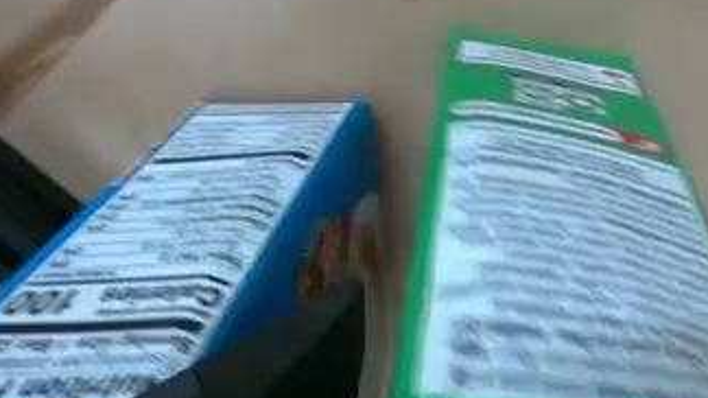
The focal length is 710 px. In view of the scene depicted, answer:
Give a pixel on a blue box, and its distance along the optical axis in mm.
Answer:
(114,329), 107 mm

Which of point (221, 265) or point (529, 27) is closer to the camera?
point (221, 265)

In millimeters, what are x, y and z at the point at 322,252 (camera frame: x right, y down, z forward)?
(-6, 11, 145)

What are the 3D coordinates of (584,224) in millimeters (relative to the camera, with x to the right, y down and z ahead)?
(30, 3, 89)

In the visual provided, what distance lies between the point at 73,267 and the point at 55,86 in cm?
8.7

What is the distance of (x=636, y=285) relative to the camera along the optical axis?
0.258ft

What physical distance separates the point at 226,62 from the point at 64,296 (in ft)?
0.27

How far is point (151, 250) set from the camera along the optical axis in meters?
0.12

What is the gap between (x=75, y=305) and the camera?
4.46 inches

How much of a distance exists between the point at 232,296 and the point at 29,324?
0.093 feet

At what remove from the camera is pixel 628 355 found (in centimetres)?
6.8

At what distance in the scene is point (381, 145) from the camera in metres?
0.18

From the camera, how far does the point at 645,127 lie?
0.12 m

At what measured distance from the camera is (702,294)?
0.08m

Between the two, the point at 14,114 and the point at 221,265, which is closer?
the point at 221,265

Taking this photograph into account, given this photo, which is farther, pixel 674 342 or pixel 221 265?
pixel 221 265

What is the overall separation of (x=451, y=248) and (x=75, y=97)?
0.14 meters

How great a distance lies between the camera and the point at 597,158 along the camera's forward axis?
107 mm
